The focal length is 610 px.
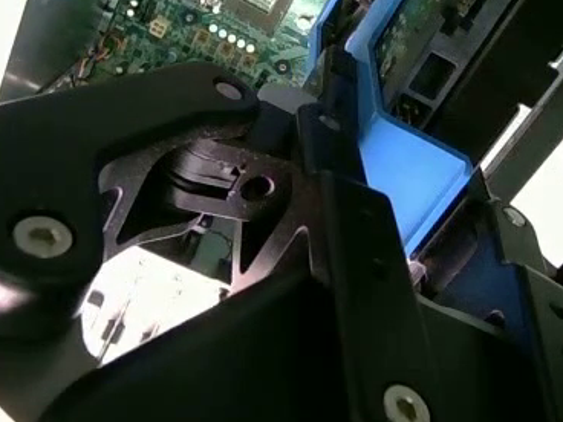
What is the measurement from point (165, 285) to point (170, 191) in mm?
491

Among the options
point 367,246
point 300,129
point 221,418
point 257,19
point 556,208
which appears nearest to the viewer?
point 221,418

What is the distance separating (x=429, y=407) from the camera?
0.07 metres

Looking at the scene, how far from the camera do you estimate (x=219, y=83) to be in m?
0.11

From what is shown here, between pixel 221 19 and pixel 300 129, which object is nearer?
pixel 300 129

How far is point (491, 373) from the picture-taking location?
84 mm

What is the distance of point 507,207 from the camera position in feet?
0.42

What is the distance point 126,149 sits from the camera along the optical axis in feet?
0.29

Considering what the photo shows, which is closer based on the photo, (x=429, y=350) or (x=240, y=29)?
(x=429, y=350)

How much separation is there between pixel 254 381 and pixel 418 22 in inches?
3.80

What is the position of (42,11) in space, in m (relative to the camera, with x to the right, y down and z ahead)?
(-0.125, -0.105, 0.321)

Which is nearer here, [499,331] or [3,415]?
[3,415]

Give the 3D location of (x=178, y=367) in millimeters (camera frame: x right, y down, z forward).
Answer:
(-11, 17, 69)

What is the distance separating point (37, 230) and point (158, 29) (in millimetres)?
380

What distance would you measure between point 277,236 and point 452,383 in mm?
39

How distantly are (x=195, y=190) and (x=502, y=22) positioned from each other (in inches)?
2.82

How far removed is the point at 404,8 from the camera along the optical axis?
0.15m

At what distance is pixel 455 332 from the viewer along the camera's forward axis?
0.289ft

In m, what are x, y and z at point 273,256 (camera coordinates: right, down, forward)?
(-0.001, 0.007, 0.103)

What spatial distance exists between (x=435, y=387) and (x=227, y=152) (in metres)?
0.05

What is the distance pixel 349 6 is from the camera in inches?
8.15

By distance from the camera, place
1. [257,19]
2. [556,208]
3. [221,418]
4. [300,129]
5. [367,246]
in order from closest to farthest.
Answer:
[221,418]
[367,246]
[300,129]
[257,19]
[556,208]

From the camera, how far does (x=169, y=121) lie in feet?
0.31
